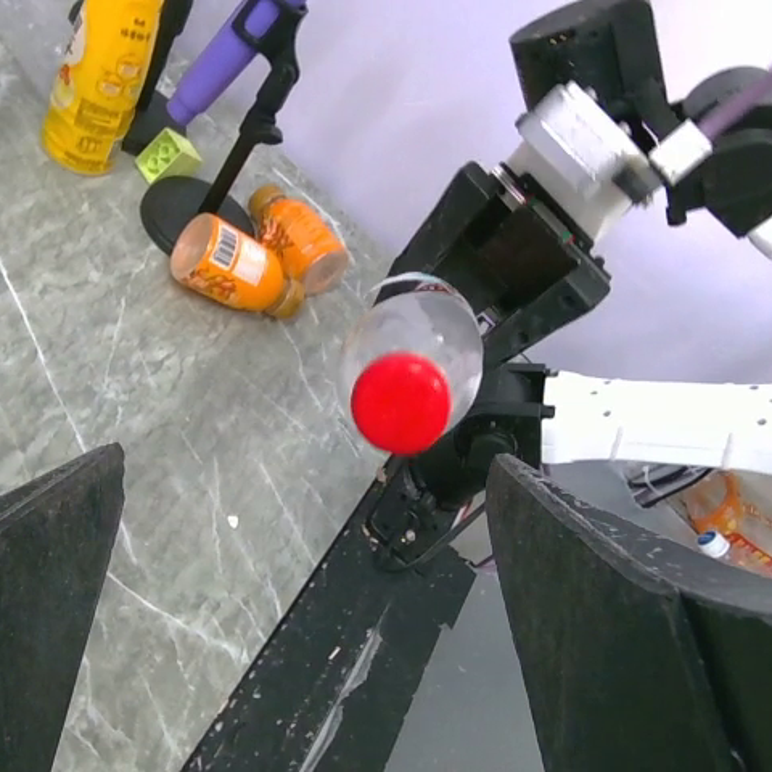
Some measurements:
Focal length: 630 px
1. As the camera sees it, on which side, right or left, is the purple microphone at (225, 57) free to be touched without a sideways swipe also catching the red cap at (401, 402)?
Left.
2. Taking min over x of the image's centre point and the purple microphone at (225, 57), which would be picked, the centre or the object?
The object.
